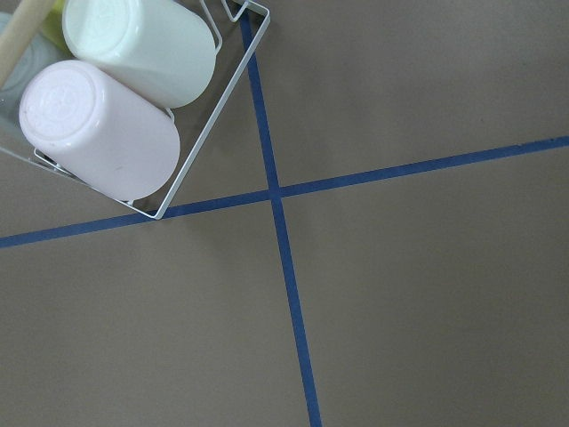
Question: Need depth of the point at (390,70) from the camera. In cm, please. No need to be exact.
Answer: Around 40 centimeters.

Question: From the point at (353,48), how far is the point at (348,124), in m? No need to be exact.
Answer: Around 0.08 meters.

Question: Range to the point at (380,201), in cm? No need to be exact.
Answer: Around 39 centimeters.

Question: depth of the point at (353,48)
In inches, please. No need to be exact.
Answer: Around 16 inches.

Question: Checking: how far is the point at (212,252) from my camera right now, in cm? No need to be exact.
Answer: Around 38 centimeters.

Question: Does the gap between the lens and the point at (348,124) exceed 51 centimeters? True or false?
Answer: False.

